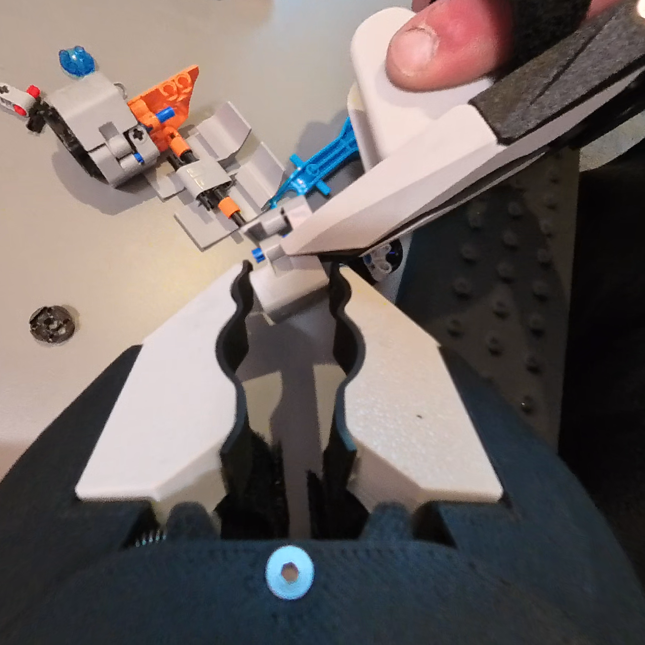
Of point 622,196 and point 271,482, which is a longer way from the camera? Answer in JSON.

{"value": "point 622,196"}

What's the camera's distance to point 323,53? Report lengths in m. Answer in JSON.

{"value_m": 0.243}

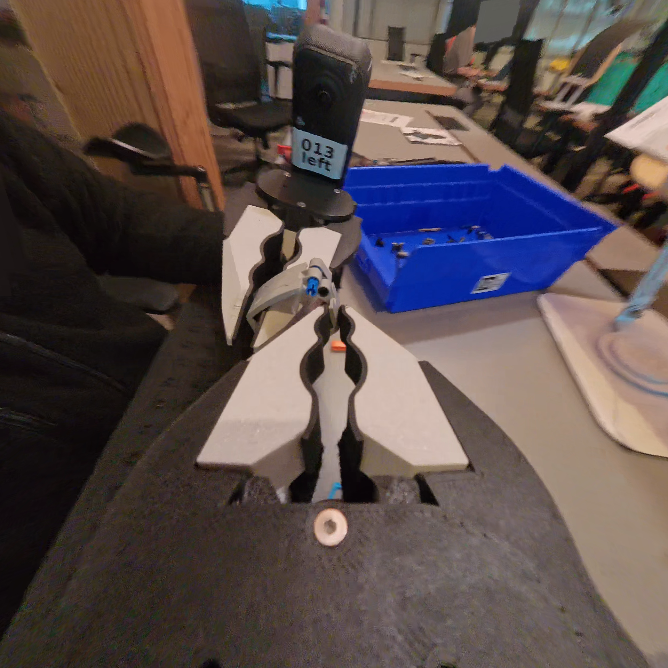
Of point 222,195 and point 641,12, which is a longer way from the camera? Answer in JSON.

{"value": "point 641,12"}

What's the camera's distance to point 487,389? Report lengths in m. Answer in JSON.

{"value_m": 0.292}

